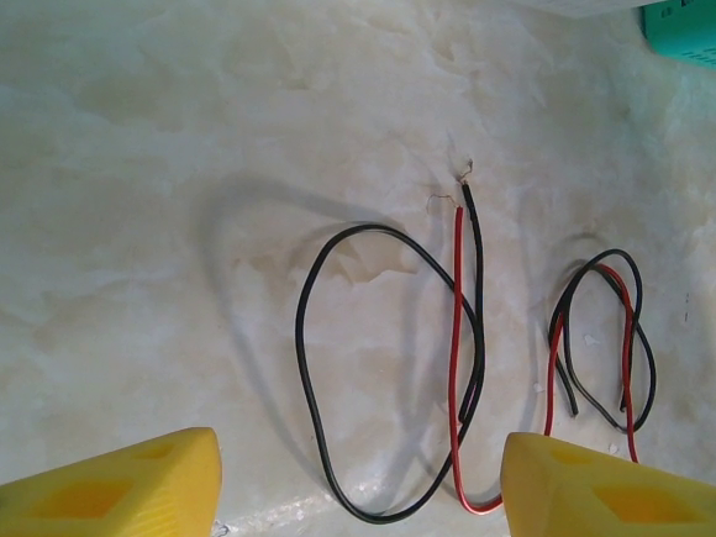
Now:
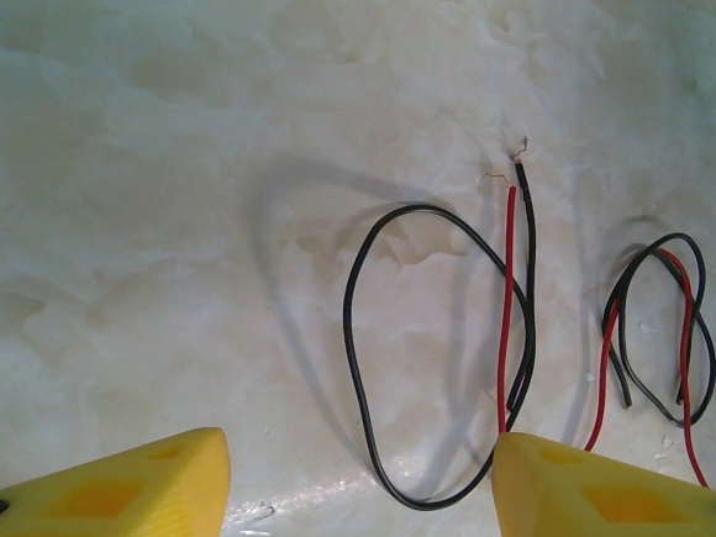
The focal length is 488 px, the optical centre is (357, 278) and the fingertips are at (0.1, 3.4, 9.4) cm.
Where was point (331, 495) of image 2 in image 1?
[286, 512]
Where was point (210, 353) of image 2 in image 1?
[162, 373]
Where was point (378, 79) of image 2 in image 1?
[328, 104]
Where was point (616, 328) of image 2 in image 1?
[561, 341]
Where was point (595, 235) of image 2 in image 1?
[539, 252]
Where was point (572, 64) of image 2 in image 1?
[513, 92]
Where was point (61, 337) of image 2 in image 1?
[6, 360]
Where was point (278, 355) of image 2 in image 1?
[231, 374]
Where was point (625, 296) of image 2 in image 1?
[568, 310]
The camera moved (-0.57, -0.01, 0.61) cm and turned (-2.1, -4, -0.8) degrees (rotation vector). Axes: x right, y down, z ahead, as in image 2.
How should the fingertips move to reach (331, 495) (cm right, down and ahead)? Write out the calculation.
In image 1: (286, 512)
Lens distortion: small
Corrected for the turn = (286, 512) rotated by (2.1, 4, 0.8) degrees = (318, 488)
Shift in x = 318 - 331 = -13 px
Pixels from centre = 318 - 357 = -39 px
Depth = (focal length * move right - pixels from centre * move ahead) / shift = (488 * (-0.57) - (-39) * 0.61) / (-13) = (-278.16 - (-23.79)) / (-13) = -254.37 / (-13) = 19.6 cm
Right of the camera = (x - centre x) * depth / focal length = (331 - 357) * 19.6 / 488 = -1.0 cm
Down from the camera = (y - centre y) * depth / focal length = (495 - 278) * 19.6 / 488 = 8.7 cm
From the fingertips = (right, down, depth) - fingertips = (-1.0, 8.7, 19.6) - (0.1, 3.4, 9.4) = (-1.1, 5.3, 10.2) cm
Would the fingertips close on that exact spot? no
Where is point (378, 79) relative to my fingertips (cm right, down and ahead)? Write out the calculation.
In image 1: (328, 104)
Lens distortion: small, but there's too little parallax to triangulate reliably
Depth by eye ~ 19.9 cm
Right of the camera = (x - centre x) * depth / focal length = (378 - 357) * 19.9 / 488 = 0.9 cm
Down from the camera = (y - centre y) * depth / focal length = (79 - 278) * 19.9 / 488 = -8.1 cm
From the fingertips = (right, down, depth) - fingertips = (0.9, -8.1, 19.9) - (0.1, 3.4, 9.4) = (0.8, -11.5, 10.5) cm
Would the fingertips close on that exact spot? no
